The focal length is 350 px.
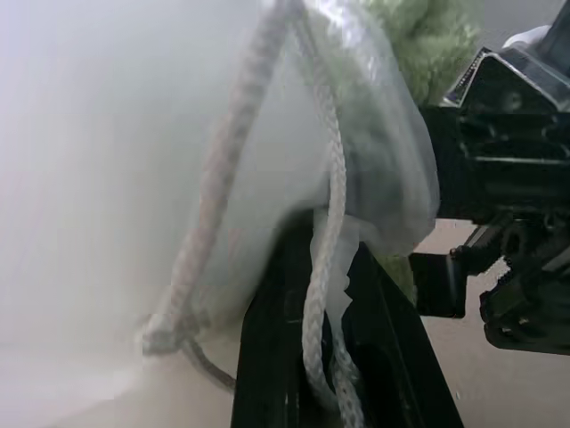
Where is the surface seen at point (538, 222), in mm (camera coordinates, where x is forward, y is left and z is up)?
(88, -63, -1)

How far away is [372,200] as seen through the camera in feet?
0.275

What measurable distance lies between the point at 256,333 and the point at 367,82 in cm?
5.5

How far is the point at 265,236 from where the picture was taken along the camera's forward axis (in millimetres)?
69

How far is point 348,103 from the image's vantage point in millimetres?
77

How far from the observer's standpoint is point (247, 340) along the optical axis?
0.061m

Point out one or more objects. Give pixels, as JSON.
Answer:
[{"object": "white cord", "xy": [334, 205]}]

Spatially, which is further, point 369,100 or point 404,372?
point 369,100

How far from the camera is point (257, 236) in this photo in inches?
2.66

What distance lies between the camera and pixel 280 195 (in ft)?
0.220

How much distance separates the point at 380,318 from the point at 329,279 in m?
0.011

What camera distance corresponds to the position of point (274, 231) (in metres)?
0.069

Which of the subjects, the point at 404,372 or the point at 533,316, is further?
the point at 533,316

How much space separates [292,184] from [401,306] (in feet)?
0.098

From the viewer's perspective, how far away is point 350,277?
6.5 centimetres

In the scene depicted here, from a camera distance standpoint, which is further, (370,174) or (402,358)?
(370,174)

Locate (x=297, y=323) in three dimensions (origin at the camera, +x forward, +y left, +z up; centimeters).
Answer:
(6.0, -0.2, -1.8)
